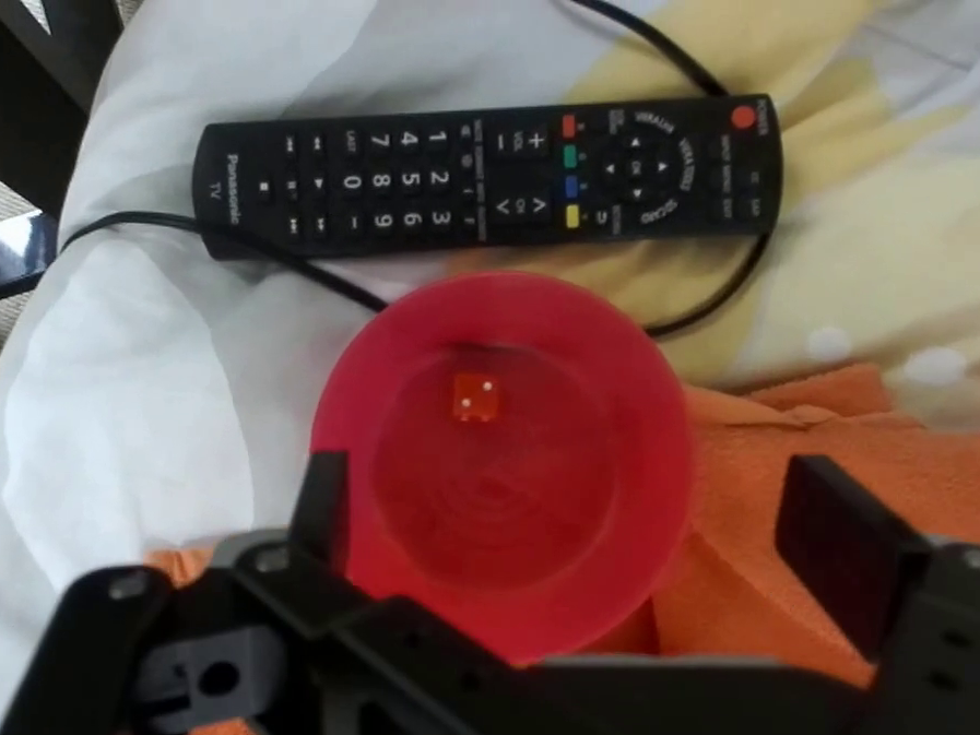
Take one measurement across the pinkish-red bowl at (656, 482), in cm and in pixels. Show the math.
Actual span: about 11.9 cm
Edges: (331, 373), (681, 539)
Span in pixels = sqrt((681 - 331)^2 + (539 - 373)^2) = 387 px
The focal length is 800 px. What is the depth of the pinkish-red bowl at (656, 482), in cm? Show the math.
Distance = focal length * actual span / span in pixels = 800 * 11.9 / 387 = 24.6 cm
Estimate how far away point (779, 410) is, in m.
0.28
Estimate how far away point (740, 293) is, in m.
0.30
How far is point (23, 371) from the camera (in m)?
0.30
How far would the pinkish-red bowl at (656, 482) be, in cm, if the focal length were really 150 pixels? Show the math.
Distance = focal length * actual span / span in pixels = 150 * 11.9 / 387 = 4.6 cm
